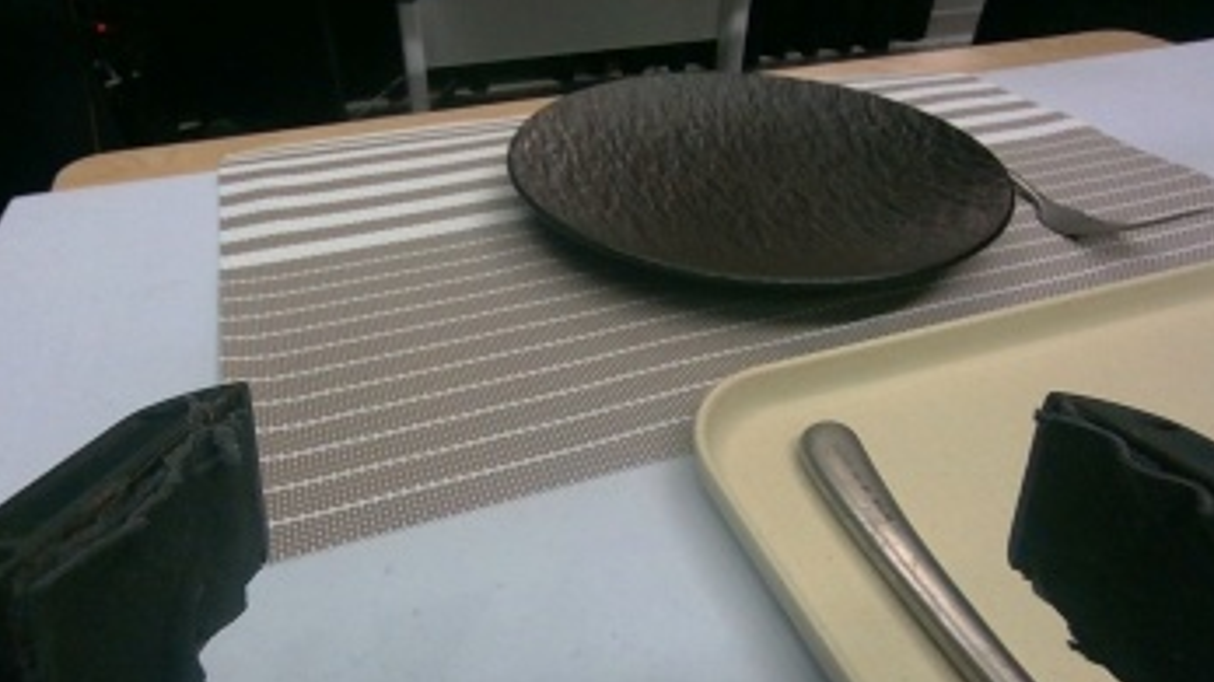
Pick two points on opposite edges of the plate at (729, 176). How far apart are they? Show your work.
True size: about 20.2 cm
Opposite edges: (508, 164), (1011, 194)
Apparent size = sqrt((1011 - 508)^2 + (194 - 164)^2) = 504 px
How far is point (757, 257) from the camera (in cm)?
28.4
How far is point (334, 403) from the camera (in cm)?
23.6
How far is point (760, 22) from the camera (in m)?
2.27
